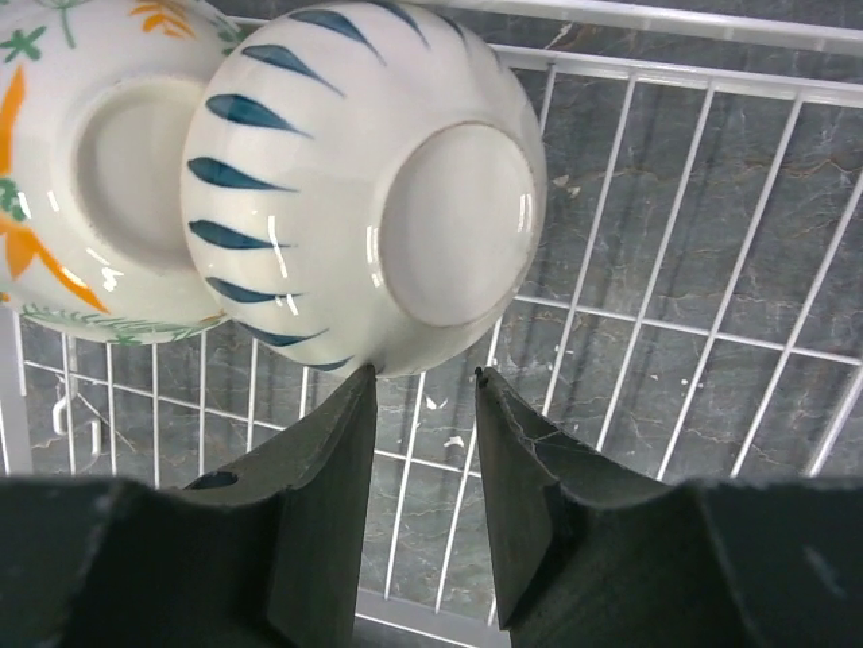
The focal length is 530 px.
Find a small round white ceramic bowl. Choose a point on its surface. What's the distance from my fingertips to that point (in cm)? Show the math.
Where the fingertips would meet: pixel (424, 385), depth ≈ 14.9 cm
Small round white ceramic bowl: pixel (364, 176), depth ≈ 11.8 cm
Ahead = object depth - fingertip depth = 11.8 - 14.9 = -3.1 cm
Right of the fingertips ≈ -1.3 cm
Down from the fingertips ≈ -5.0 cm
Straight-line distance = √(ahead² + right² + down²) = √((-3.1)² + (-1.3)² + (-5.0)²) = 6.0 cm
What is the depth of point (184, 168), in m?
0.130
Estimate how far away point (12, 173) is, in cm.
12.8
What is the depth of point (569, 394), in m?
0.262
